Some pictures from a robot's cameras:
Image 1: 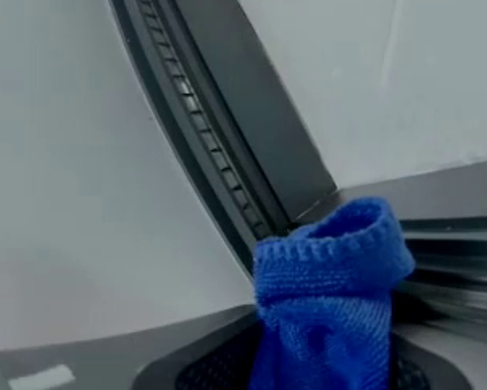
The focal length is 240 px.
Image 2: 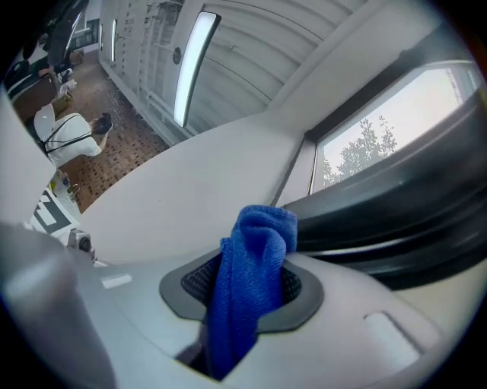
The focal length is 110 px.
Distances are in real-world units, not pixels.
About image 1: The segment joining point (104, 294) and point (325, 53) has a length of 29.9 cm.
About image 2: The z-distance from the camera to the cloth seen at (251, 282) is 6.5 cm.
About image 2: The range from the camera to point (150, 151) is 147.5 cm.
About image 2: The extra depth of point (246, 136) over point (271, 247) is 30.6 cm.
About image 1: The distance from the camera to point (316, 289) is 7.1 cm.
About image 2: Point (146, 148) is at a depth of 145.4 cm.
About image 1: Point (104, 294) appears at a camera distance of 24.4 cm.
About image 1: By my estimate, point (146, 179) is 25.5 cm from the camera.
